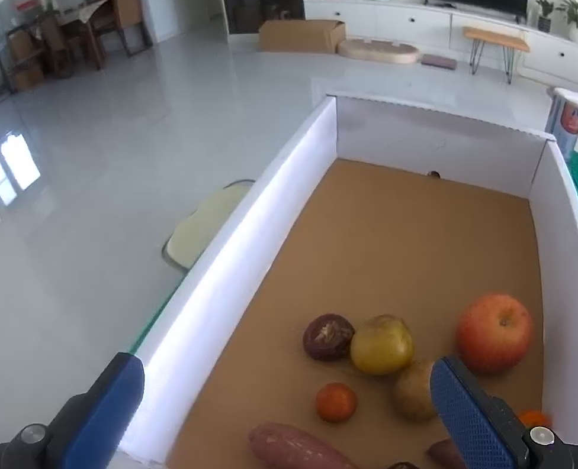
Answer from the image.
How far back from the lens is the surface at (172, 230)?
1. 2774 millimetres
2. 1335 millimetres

2

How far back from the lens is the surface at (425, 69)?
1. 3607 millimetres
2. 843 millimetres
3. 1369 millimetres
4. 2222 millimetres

4

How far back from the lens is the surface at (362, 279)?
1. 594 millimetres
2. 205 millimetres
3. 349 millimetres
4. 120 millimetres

3

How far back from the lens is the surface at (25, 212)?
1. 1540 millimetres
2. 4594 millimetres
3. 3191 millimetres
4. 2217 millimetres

1

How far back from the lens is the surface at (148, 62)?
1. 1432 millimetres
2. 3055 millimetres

2

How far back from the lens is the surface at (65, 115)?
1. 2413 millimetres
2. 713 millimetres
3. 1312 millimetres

1

